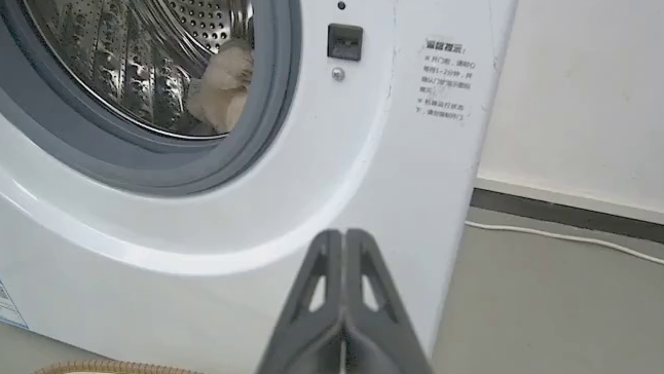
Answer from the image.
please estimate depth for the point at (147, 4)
~25.2 inches.
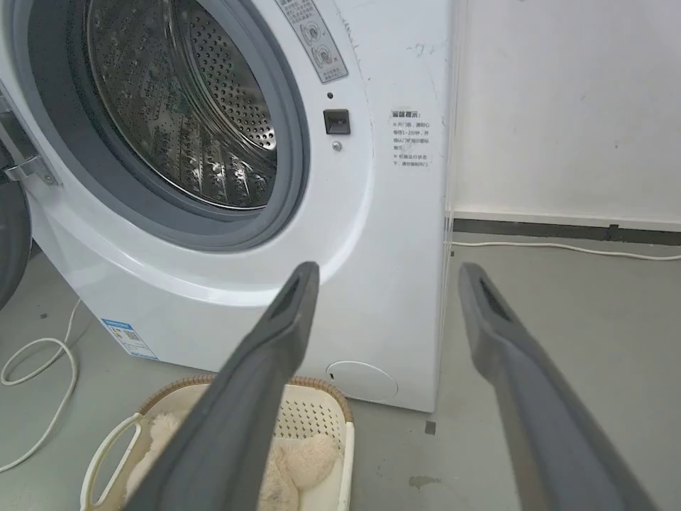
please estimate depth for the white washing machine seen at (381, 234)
~13.6 inches.
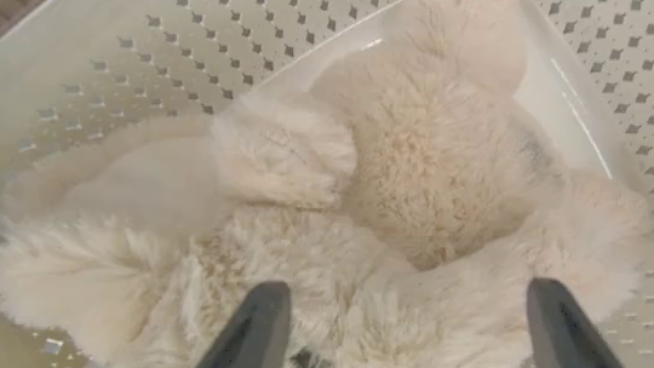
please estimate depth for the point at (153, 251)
~7.0 inches.
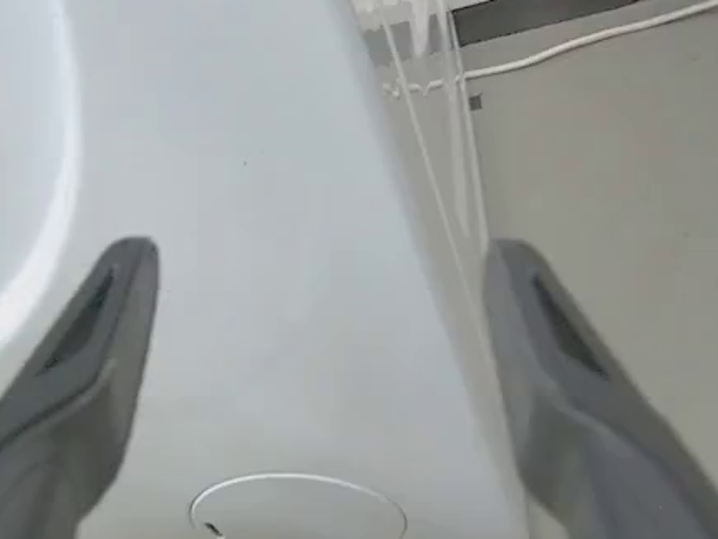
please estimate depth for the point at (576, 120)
~28.4 inches.
